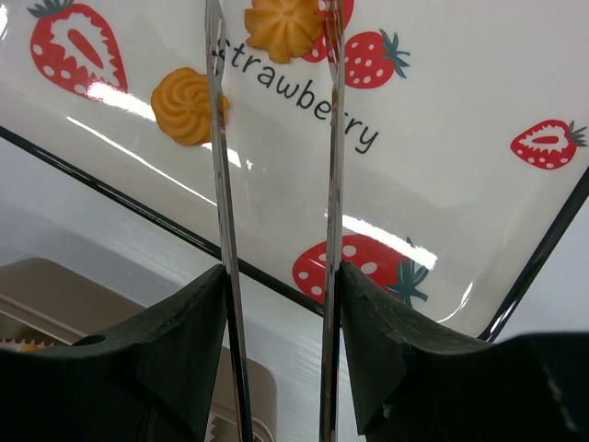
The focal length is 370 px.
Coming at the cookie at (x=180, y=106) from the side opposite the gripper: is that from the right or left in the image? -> Left.
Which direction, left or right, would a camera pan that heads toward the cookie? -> Left.
